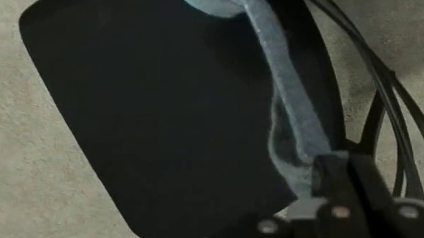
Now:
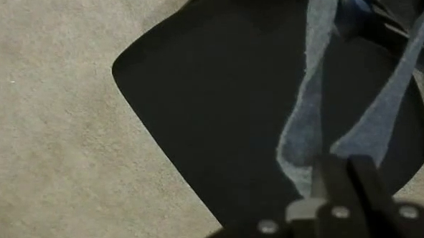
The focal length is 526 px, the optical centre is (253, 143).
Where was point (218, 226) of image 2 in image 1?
[121, 219]
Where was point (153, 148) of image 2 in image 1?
[65, 127]
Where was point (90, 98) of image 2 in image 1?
[2, 63]
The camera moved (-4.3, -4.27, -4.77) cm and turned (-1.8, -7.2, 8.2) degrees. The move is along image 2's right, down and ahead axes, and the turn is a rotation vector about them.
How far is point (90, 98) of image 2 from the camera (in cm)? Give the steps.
Match in image 1: (2, 63)
Lens distortion: small
With the camera's turn undone = (2, 63) rotated by (1.8, 7.2, -8.2) degrees = (69, 81)
Parallax in x = 69 - 90 = -21 px
Pixels from centre = 69 - 253 = -184 px
Depth = (focal length * move right - pixels from centre * move ahead) / parallax = (526 * (-4.3) - (-184) * (-4.77)) / (-21) = (-2261.8 - 877.68) / (-21) = -3139.48 / (-21) = 149.5 cm
